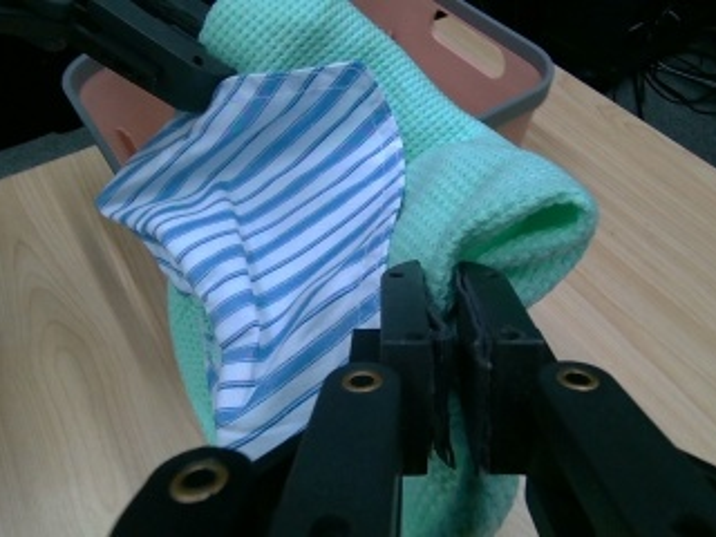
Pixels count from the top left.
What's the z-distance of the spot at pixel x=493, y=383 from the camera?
Its depth is about 7.3 centimeters.
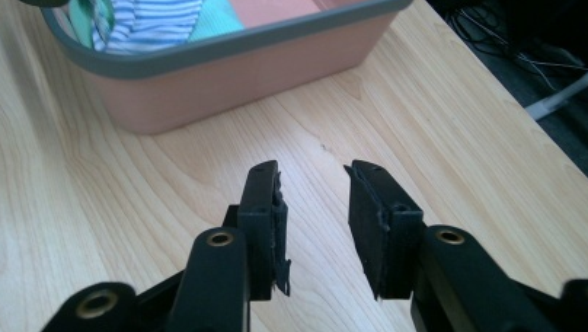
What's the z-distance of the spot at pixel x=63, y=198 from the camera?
Its depth is about 20.5 centimeters.
